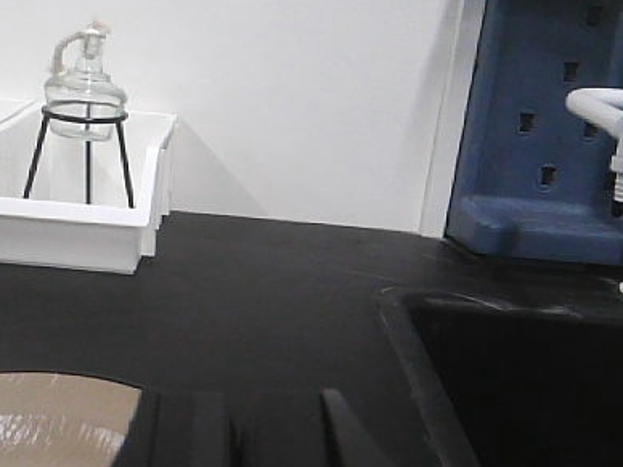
depth to pixel [37, 421] (m) = 0.397
pixel [299, 98] vs pixel [138, 462] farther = pixel [299, 98]
pixel [500, 252] → pixel [320, 185] length (m) = 0.215
